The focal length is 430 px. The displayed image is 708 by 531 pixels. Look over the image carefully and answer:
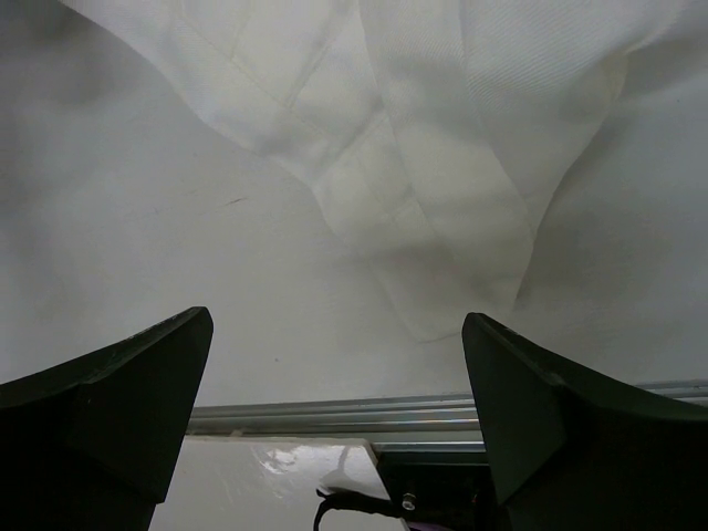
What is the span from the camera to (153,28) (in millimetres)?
216

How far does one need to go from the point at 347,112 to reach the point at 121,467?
170 millimetres

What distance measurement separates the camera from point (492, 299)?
23.2cm

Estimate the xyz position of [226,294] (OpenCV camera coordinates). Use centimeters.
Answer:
(-8.7, 1.5, 29.4)

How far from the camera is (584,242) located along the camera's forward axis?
0.202 m

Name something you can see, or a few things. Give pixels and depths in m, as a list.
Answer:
- rail (333,418): 0.326 m
- clothing (443,177): 0.207 m

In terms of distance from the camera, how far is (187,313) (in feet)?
0.451

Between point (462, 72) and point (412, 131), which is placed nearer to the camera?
point (462, 72)

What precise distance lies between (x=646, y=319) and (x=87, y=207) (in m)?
0.345

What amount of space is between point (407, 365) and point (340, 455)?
4.40 inches

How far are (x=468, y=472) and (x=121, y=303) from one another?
29.3 cm

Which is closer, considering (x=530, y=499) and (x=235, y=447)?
(x=530, y=499)

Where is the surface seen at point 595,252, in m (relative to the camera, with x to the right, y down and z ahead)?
(0.114, -0.009, 0.203)

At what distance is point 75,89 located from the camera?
0.821ft

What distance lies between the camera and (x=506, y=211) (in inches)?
8.13

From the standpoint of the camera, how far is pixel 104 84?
0.242 m

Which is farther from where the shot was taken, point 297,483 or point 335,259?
point 297,483

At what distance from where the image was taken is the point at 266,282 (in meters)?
0.277
